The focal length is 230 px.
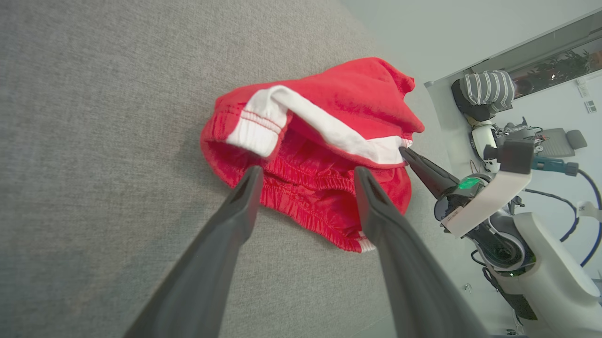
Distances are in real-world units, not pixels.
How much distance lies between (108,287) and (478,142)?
2729 millimetres

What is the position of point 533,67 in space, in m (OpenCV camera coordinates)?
(2.793, -1.149, 2.628)

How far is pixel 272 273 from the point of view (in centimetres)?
16.3

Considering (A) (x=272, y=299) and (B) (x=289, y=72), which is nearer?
(A) (x=272, y=299)

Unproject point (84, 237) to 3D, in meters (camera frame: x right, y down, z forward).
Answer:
(-0.099, 0.034, 0.100)

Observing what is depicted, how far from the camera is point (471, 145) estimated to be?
88.79 inches

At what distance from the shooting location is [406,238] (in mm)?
72

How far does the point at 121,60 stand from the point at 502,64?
12.361 ft

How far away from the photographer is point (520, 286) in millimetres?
195

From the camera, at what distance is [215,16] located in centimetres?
16.7

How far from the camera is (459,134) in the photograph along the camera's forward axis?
212.1cm

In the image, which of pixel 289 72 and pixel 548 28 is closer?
pixel 289 72

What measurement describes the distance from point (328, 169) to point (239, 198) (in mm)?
119

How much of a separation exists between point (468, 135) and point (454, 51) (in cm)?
177.0

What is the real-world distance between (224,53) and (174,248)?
0.134 metres

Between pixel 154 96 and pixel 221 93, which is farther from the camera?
pixel 221 93

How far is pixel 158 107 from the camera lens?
0.129 meters

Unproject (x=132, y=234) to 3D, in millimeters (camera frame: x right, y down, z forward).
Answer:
(-85, 36, 112)

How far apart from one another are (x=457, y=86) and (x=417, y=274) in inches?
105.22

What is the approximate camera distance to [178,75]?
140 millimetres

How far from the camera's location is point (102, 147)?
0.109 m

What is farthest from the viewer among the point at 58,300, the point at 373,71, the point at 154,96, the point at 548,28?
the point at 548,28

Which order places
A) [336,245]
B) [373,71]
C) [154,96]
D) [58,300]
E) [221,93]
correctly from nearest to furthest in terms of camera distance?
[58,300], [154,96], [221,93], [336,245], [373,71]
